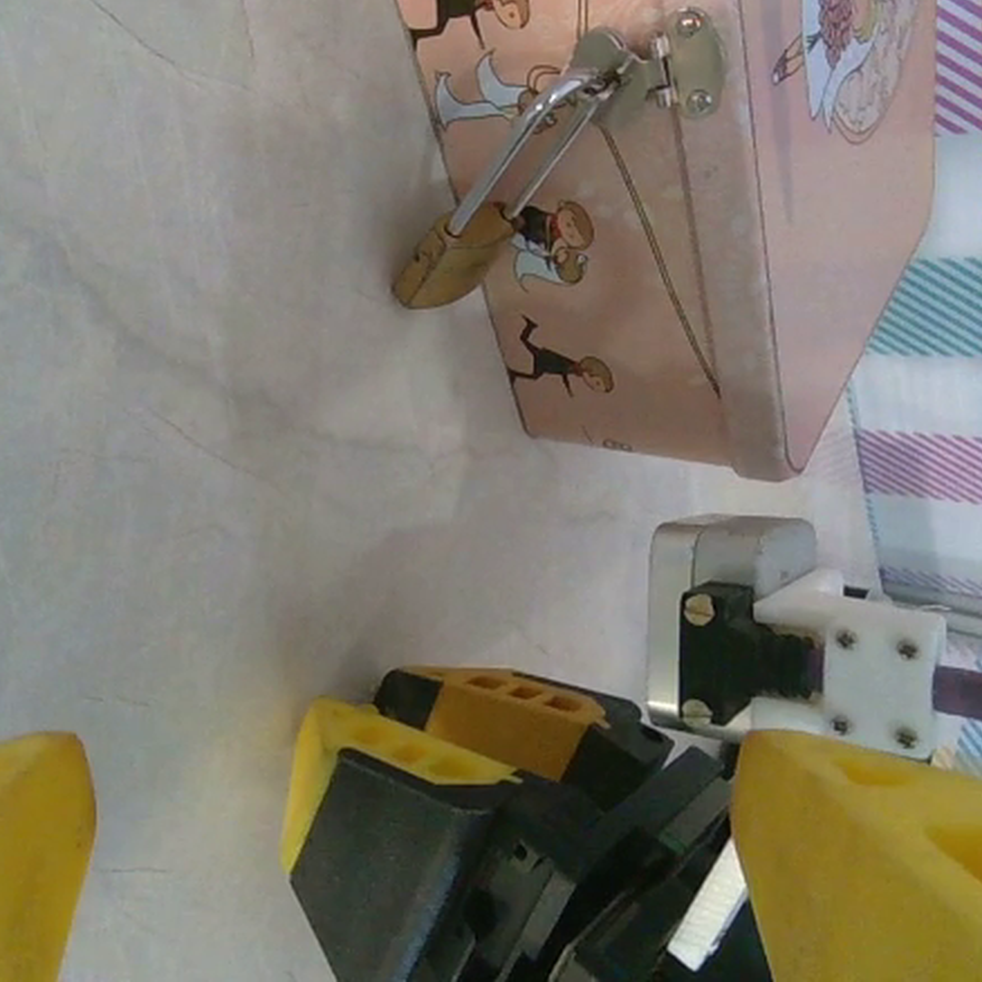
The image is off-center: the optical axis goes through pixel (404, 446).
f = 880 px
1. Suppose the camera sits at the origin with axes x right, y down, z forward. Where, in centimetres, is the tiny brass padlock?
(1.2, -4.6, 21.9)
